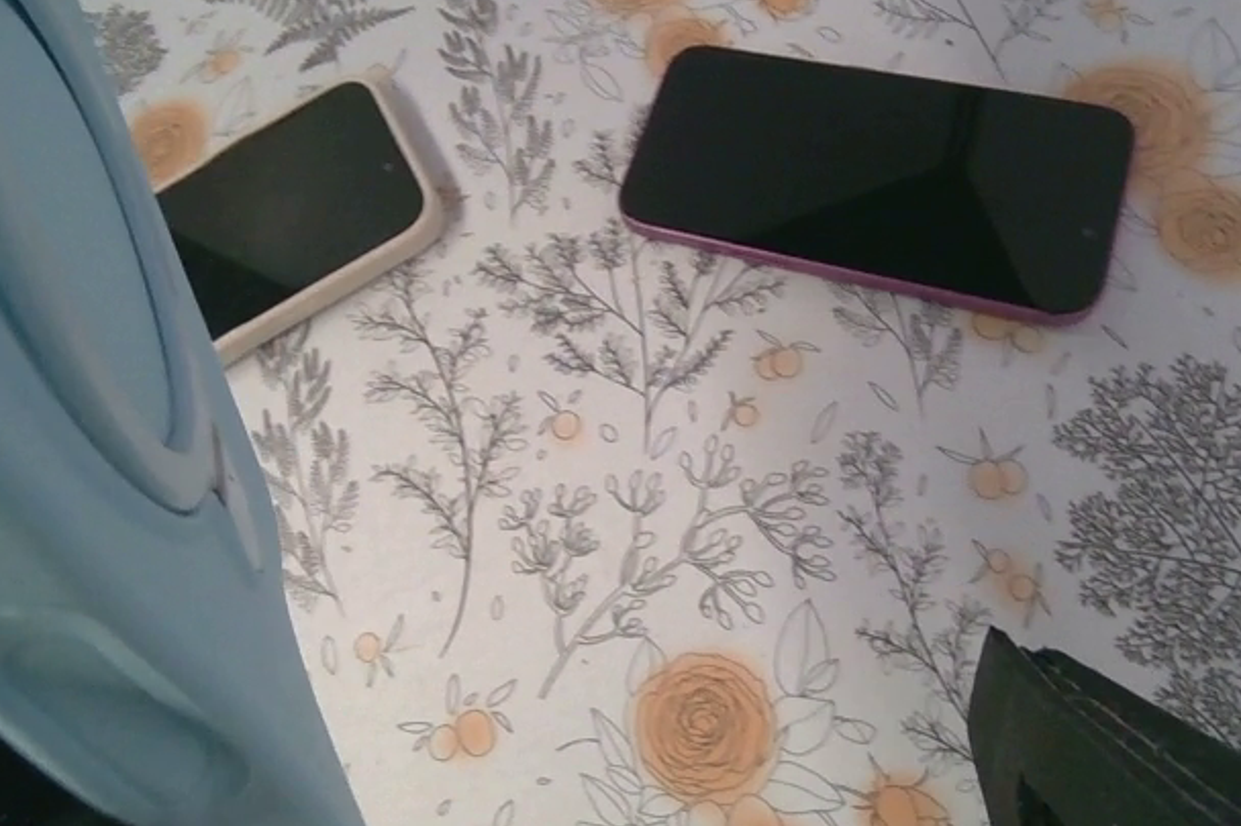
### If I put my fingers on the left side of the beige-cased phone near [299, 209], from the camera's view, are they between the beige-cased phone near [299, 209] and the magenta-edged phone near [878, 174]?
no

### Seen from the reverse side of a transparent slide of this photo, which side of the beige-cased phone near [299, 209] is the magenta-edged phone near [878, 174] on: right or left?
left

